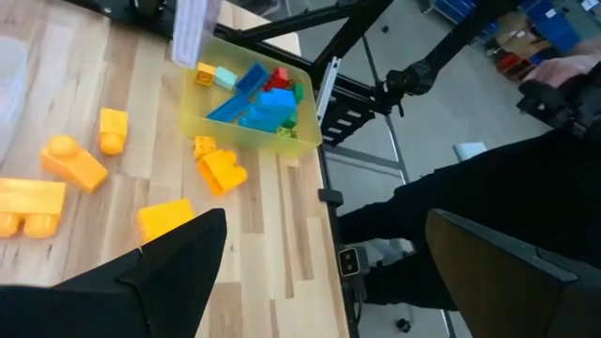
Input: How far away from the viewer does pixel (99, 20) sit?
Output: 0.503 m
Input: Give the depth of pixel (495, 60) relative to the camera.
Output: 5.040 m
Input: At what distance from the camera does pixel (32, 49) appear?
Output: 0.425 m
